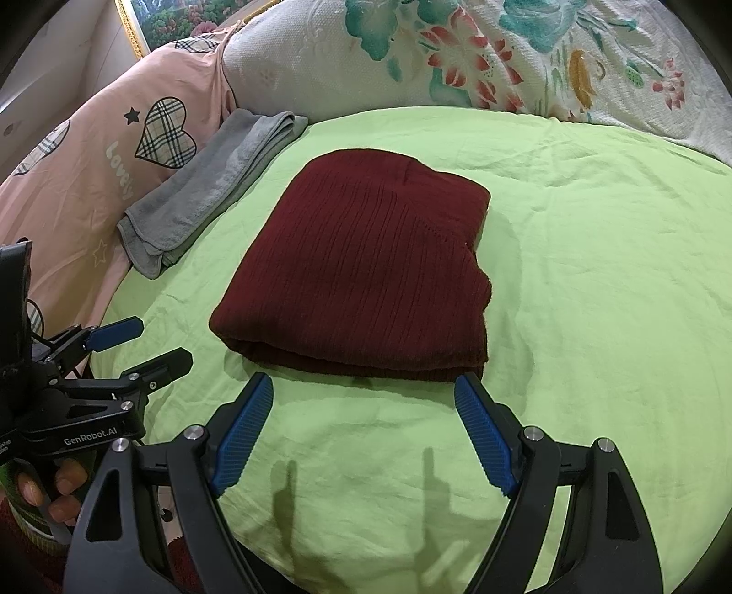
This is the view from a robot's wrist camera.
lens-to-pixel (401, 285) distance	206 millimetres
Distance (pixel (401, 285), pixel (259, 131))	577 millimetres
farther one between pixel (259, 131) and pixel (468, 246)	Pixel (259, 131)
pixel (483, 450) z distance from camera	82 millimetres
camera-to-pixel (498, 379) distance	190 millimetres
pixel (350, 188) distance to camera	282 millimetres
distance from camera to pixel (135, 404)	96 millimetres
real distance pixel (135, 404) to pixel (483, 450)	152 millimetres
